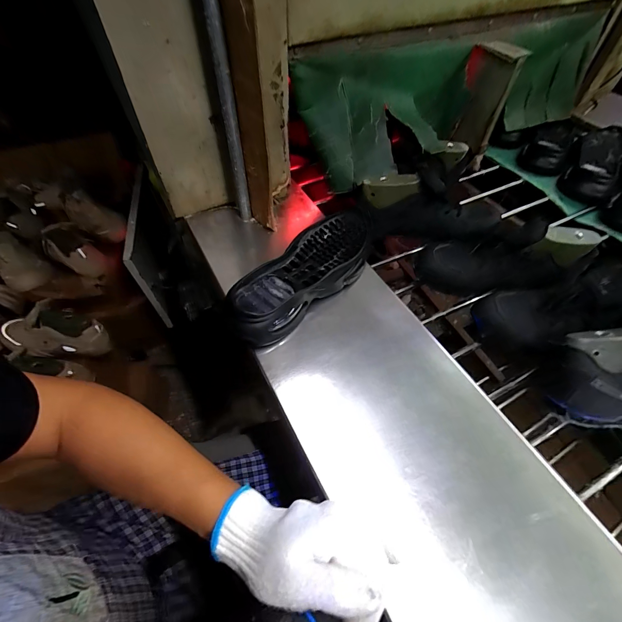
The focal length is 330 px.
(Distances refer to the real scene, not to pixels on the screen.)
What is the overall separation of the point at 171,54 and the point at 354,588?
0.601 metres

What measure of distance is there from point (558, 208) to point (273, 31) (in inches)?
26.35

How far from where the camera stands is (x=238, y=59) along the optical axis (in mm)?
418

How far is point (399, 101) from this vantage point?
23.80 inches

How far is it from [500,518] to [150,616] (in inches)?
14.57

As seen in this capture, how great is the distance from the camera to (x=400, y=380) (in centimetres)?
43.4

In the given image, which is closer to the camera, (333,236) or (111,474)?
(111,474)

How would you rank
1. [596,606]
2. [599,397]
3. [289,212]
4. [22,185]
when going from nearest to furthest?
1. [596,606]
2. [599,397]
3. [289,212]
4. [22,185]

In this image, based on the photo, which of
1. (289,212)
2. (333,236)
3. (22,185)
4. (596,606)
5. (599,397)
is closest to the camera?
(596,606)

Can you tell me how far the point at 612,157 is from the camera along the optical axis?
2.542 feet

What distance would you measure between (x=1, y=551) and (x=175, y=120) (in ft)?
1.709

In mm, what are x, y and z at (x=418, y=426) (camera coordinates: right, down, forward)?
(129, 139, 397)

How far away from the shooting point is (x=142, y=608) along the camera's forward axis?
1.077 feet

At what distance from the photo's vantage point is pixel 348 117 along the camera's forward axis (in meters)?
0.594

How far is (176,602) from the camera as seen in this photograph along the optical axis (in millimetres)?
386

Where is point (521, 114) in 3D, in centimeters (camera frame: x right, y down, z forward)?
(51.2, -47.8, 80.2)

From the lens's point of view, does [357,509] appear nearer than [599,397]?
Yes

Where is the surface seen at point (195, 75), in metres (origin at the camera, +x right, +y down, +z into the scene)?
(-0.153, -0.313, 0.437)

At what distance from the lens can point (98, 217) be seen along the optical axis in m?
0.917

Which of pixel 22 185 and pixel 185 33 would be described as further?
pixel 22 185

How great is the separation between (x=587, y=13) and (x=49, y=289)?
1.452 m

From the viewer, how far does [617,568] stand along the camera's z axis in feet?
1.040

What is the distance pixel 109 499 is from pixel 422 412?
418 mm
